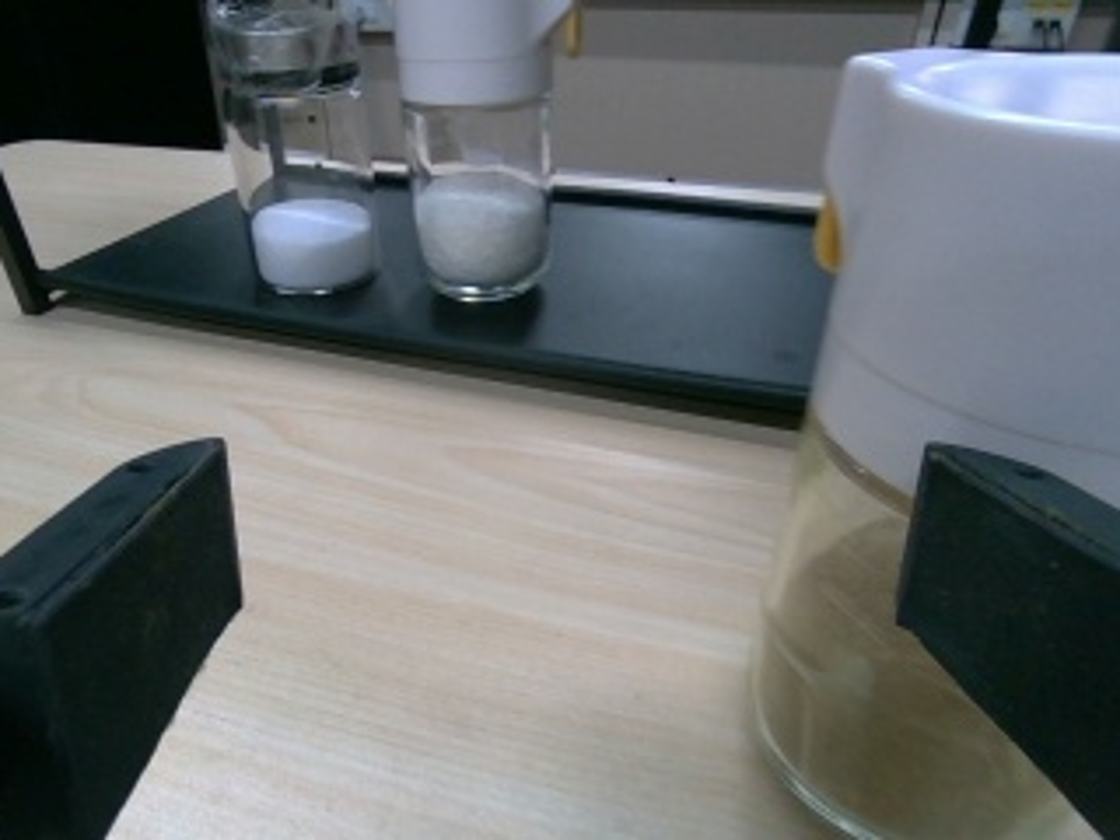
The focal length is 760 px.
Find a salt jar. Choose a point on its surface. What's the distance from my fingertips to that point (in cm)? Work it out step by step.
Where the fingertips would meet: at (556, 464), depth ≈ 11.2 cm
Salt jar: at (281, 43), depth ≈ 28.2 cm
Forward = object depth - fingertip depth = 28.2 - 11.2 = 17.0 cm
Right of the fingertips ≈ -8.9 cm
Down from the fingertips ≈ -14.7 cm
Distance = √(forward² + right² + down²) = √(17.0² + (-8.9)² + (-14.7)²) = 24.2 cm
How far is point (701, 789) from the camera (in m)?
0.153
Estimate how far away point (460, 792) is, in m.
0.154
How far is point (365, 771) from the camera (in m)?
0.158
